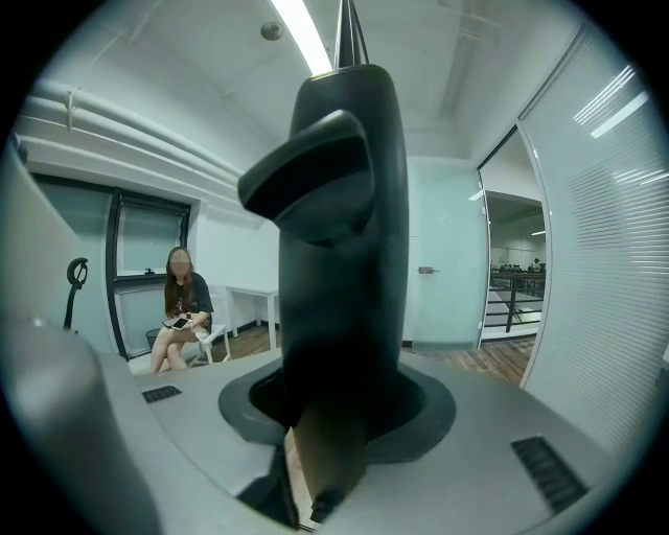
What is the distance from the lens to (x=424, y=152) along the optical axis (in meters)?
1.746

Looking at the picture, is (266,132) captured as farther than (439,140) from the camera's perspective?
Yes

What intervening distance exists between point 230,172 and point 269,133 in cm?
155.3

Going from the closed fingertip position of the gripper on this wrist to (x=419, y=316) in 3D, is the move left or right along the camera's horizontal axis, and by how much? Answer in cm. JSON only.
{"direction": "right", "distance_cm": 105.5}

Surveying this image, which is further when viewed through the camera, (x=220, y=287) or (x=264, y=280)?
(x=264, y=280)

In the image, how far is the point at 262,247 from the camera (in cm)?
243.4

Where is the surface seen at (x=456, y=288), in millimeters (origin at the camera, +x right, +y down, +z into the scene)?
(1469, 256, 1657)

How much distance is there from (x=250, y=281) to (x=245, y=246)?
22.49 inches

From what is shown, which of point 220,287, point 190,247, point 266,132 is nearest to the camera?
point 190,247

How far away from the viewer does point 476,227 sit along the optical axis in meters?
1.545

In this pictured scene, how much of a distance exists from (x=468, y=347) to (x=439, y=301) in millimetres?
821

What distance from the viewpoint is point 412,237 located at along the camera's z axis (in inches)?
71.13

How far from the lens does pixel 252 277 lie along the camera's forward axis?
2.397 meters

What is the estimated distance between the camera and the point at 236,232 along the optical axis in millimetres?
2075

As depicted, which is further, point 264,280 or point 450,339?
point 264,280

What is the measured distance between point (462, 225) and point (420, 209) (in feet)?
1.844

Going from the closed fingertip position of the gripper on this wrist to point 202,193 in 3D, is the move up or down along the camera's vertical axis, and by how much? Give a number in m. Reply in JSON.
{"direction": "up", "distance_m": 0.966}

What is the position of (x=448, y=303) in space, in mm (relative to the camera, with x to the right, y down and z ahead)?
(1394, 440, 1691)

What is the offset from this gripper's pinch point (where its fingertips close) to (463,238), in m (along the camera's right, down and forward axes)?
(1.559, -0.411, 1.500)

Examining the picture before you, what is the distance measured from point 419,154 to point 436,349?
266.9 cm

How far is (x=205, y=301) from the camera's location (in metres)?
1.099

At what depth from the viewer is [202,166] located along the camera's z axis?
114.5 centimetres

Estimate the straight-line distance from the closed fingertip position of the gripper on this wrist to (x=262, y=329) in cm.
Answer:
272.4

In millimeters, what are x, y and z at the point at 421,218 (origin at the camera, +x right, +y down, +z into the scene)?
(1050, -606, 1759)

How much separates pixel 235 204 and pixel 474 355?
3.855 metres

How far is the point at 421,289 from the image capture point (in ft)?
5.879

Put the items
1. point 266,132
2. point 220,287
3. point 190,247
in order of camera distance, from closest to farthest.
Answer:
point 190,247
point 220,287
point 266,132
